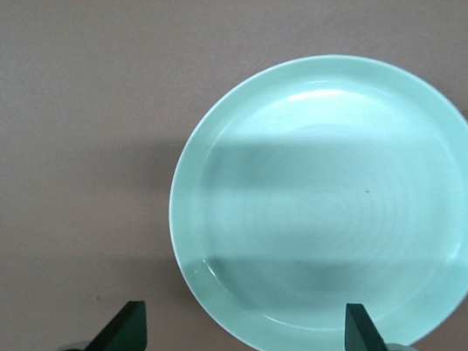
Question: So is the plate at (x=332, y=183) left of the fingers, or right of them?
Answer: right

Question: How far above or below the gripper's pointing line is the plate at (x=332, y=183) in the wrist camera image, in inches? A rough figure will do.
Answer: 2 up

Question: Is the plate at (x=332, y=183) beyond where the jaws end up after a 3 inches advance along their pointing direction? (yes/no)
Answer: No.

